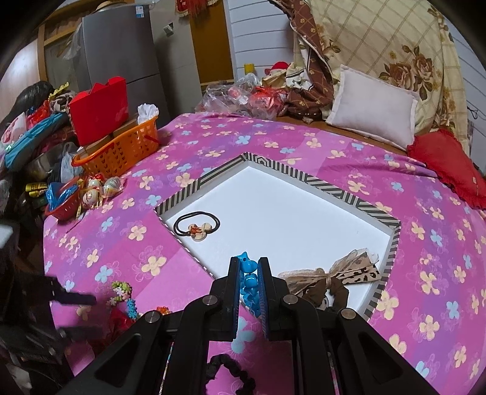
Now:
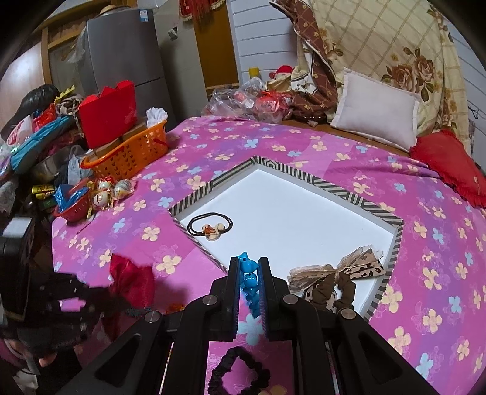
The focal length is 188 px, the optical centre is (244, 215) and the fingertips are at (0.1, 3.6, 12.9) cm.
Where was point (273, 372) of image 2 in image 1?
[259, 381]
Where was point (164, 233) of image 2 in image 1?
[150, 232]
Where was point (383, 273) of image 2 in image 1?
[379, 278]
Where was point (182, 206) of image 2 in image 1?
[168, 205]
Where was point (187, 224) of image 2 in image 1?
[173, 223]
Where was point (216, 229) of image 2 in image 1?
[202, 229]
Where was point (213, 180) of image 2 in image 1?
[201, 178]
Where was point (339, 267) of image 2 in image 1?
[331, 271]
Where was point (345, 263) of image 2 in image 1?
[338, 268]
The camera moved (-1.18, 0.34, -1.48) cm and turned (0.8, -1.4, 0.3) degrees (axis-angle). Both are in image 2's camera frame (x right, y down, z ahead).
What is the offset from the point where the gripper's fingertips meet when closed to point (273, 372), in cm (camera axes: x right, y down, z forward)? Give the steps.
Same point in image 1: (259, 381)
Lens distortion: too large to triangulate
Depth by eye ≈ 14.7 cm
Right of the camera ≈ 3.1 cm
Down from the camera ≈ 16.9 cm
Offset = (right, down, depth) - fingertips = (3.1, 16.9, 14.7) - (0.1, 3.6, 12.9) = (3.0, 13.3, 1.8) cm
Would closing now pinch that exact spot? no
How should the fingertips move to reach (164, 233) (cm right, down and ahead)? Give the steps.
Same point in image 1: (150, 232)
Lens distortion: small
With the camera's turn undone = (150, 232) rotated by (-0.8, 1.4, -0.3) degrees = (156, 235)
Parallax in x = 156 - 164 = -8 px, too small to triangulate
Depth by eye ≈ 31.9 cm
Right of the camera ≈ -14.7 cm
Down from the camera ≈ 3.2 cm
Offset = (right, down, depth) - fingertips = (-14.7, 3.2, 31.9) - (0.1, 3.6, 12.9) = (-14.8, -0.4, 19.0) cm
Would closing now pinch that exact spot? no
